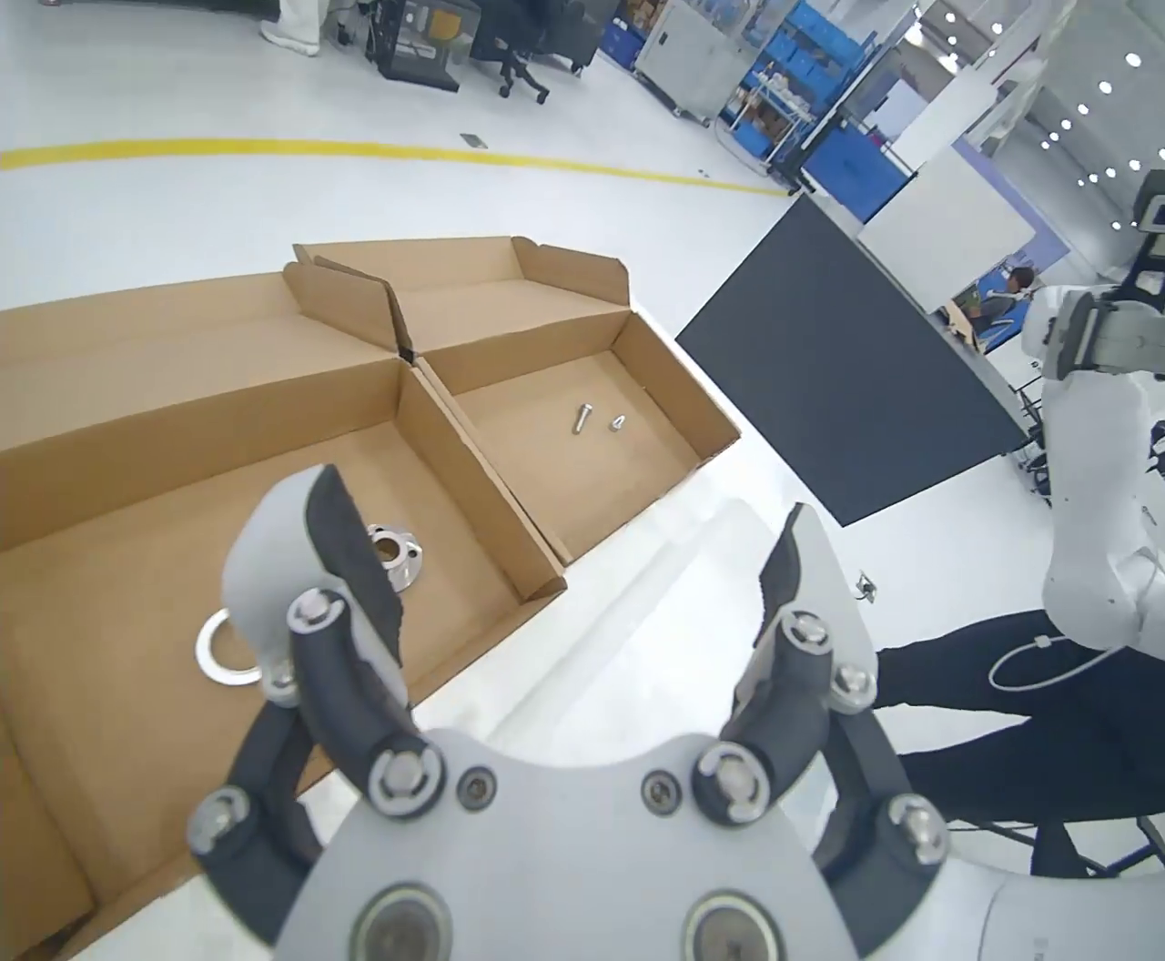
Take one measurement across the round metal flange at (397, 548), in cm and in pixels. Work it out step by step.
Real size ~ 4.6 cm
Opposite edges: (386, 526), (413, 581)
Apparent size = sqrt((413 - 386)**2 + (581 - 526)**2) = 61 px
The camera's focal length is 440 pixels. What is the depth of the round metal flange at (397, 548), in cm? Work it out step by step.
Distance = focal length * real size / apparent size = 440 * 4.6 / 61 = 33.2 cm
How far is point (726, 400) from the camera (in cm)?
68.6
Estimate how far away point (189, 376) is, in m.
0.28
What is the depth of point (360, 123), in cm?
188.5
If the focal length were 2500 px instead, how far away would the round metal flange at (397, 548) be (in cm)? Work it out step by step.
Distance = focal length * real size / apparent size = 2500 * 4.6 / 61 = 188.5 cm
